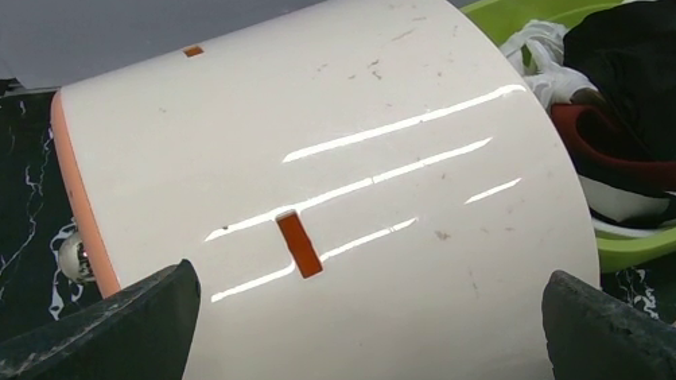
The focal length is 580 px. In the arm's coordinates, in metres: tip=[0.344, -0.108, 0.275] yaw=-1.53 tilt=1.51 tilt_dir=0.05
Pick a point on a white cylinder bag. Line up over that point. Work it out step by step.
White cylinder bag: pixel (323, 152)
Going straight down, the gripper lands at: (376, 374)
Gap right in the image ≈ -0.017 m
Gap up in the image ≈ 0.064 m
Image right, in the arm's axes = (cos(yaw), sin(yaw)) = (cos(-1.53), sin(-1.53)) = (0.041, -0.999)
Image up, in the arm's axes = (-sin(yaw), cos(yaw)) = (0.999, 0.041)
Move = gap right · image right + gap up · image up = -0.017 · (0.041, -0.999) + 0.064 · (0.999, 0.041) = (0.063, 0.020) m
New position = tip + move = (0.344, -0.108) + (0.063, 0.020) = (0.407, -0.088) m
Length of the move = √(0.063² + 0.020²) = 0.066 m
Lined up to begin with (within 0.02 m)? 0.066 ≥ 0.02, so no
